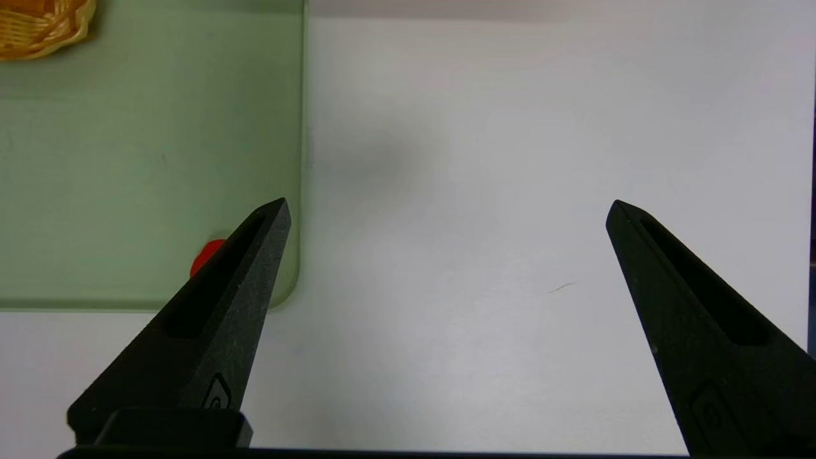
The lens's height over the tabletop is thirteen inches.
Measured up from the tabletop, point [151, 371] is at ten inches.
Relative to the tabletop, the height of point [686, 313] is ten inches.
